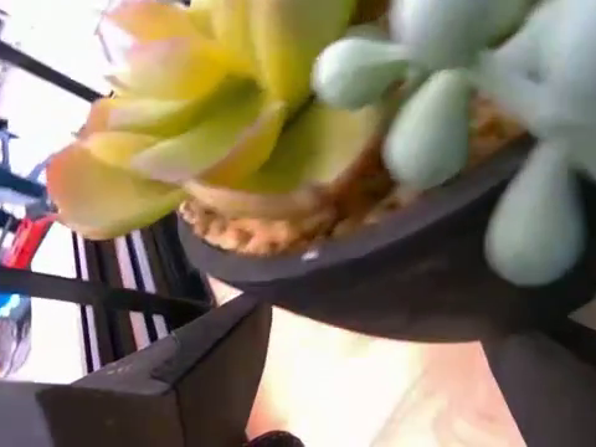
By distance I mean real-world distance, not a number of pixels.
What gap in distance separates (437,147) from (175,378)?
0.05m

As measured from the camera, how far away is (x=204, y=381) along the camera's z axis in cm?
6.9

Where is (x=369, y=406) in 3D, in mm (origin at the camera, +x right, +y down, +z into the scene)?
(22, 57, 123)

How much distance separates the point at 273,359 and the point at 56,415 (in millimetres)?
121

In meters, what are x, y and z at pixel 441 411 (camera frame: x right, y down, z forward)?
(0.039, 0.052, 0.106)

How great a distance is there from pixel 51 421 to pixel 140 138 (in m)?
0.06

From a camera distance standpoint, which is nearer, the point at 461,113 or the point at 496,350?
the point at 461,113

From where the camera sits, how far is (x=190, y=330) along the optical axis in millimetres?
78

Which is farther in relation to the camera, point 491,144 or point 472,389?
point 472,389

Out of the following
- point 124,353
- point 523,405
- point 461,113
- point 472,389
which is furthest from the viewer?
point 124,353

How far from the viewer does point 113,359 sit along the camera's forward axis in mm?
199

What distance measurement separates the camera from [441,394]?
10.7 cm

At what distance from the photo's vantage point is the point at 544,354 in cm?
7.0

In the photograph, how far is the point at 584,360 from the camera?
0.191ft

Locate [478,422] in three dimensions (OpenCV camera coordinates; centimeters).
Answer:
(4.7, 5.1, 9.9)

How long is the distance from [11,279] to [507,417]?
17.4cm

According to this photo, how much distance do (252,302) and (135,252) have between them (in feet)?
0.48

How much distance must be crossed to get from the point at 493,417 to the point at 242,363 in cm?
6.5

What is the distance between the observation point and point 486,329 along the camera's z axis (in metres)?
0.08

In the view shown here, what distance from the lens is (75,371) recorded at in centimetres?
25.6

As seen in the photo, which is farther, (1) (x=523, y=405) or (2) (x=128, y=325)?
(2) (x=128, y=325)

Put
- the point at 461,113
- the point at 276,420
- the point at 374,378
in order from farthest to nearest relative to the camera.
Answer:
the point at 276,420
the point at 374,378
the point at 461,113

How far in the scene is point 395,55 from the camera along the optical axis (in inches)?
2.41
